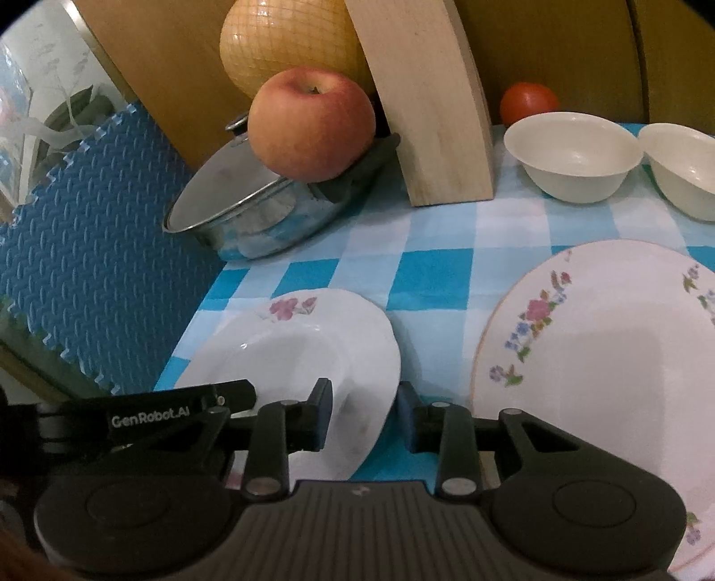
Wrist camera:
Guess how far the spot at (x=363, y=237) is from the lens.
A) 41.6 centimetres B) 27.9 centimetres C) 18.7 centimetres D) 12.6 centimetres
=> B
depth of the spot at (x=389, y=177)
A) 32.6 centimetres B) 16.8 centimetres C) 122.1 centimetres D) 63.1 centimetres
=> A
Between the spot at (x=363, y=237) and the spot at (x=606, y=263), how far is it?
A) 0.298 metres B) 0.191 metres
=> B
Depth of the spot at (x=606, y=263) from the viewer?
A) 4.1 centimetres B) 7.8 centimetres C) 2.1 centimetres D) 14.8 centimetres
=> D
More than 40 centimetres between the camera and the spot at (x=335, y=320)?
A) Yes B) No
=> B
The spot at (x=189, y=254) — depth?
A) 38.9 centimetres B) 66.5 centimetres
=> B
